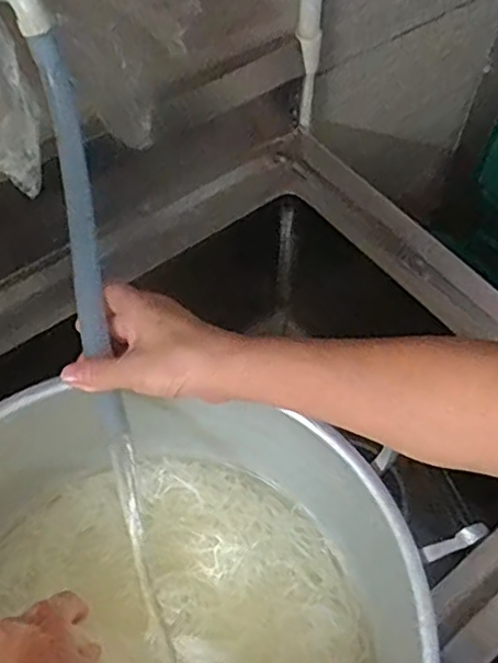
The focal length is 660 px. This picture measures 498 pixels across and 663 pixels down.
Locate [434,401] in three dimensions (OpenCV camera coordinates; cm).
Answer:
(9.7, 3.7, 34.0)

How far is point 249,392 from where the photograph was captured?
394 millimetres

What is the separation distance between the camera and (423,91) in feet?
4.308

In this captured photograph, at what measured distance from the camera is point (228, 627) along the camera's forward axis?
0.478 metres

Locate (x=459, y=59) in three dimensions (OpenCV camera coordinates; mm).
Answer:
(395, -511, 1236)

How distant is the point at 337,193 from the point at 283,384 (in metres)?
0.529

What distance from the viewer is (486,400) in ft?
1.057

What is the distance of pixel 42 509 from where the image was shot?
20.64 inches

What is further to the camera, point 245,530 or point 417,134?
point 417,134

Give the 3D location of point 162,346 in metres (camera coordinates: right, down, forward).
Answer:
(-0.053, 0.010, 0.408)

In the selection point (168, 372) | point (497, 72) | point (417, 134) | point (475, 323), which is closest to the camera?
point (168, 372)

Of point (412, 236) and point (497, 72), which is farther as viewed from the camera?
point (497, 72)

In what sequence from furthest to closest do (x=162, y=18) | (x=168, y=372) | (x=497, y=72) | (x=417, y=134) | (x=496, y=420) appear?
(x=417, y=134) > (x=497, y=72) > (x=162, y=18) > (x=168, y=372) > (x=496, y=420)

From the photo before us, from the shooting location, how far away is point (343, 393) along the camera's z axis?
367 mm

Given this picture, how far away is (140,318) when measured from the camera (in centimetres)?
42.5

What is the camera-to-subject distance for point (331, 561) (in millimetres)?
511

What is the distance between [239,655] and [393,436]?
8.66 inches

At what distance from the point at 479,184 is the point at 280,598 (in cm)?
105.7

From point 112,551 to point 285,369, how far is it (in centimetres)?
24.0

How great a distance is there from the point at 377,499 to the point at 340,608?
124 millimetres

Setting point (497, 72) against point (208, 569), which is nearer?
point (208, 569)

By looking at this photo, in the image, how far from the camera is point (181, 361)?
1.323ft

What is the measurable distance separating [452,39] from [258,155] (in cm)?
56.8
